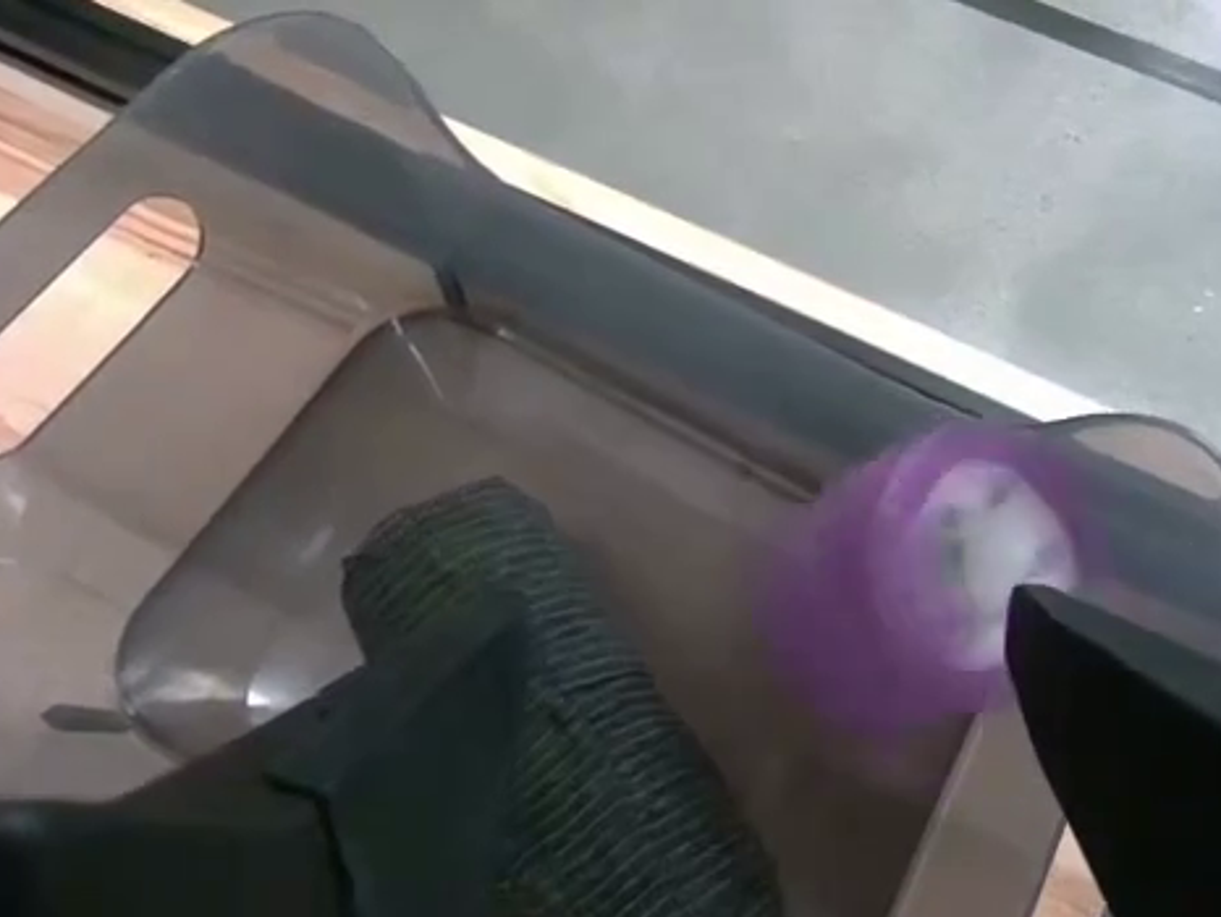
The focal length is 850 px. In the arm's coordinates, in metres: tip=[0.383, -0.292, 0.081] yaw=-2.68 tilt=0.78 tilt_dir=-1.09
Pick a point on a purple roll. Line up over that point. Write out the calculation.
Purple roll: pixel (910, 577)
Going straight down, the gripper lands at: (762, 718)
Offset right in the picture ~ 0.024 m
Offset up in the picture ~ 0.016 m
Picture right, in the arm's axes = (cos(yaw), sin(yaw)) = (cos(-2.68), sin(-2.68)) = (-0.895, -0.445)
Picture up, in the arm's axes = (-sin(yaw), cos(yaw)) = (0.445, -0.895)
Move = offset right * picture right + offset up * picture up = 0.024 * (-0.895, -0.445) + 0.016 * (0.445, -0.895) = (-0.014, -0.025) m
New position = tip + move = (0.383, -0.292) + (-0.014, -0.025) = (0.369, -0.317) m
Length of the move = sqrt((-0.014)**2 + (-0.025)**2) = 0.029 m
Lined up already (within 0.02 m)? 0.029 >= 0.02, so no
